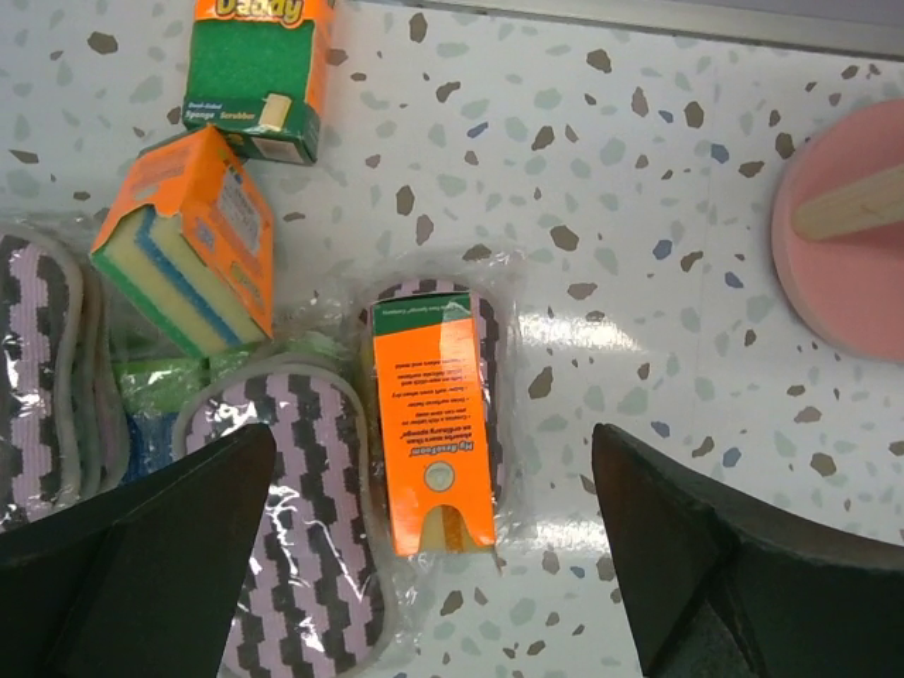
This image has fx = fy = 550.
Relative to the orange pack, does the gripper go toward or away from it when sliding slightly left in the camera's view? Toward.
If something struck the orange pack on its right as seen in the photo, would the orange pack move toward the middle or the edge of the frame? The edge.
